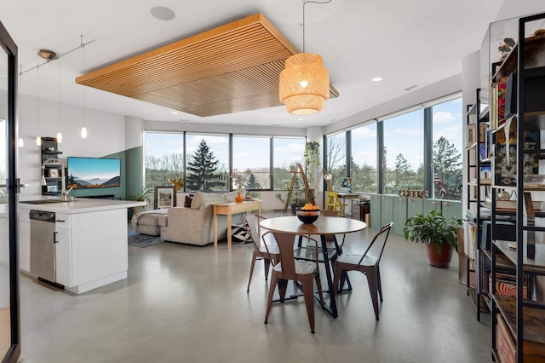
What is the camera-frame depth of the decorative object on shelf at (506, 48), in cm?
200.4
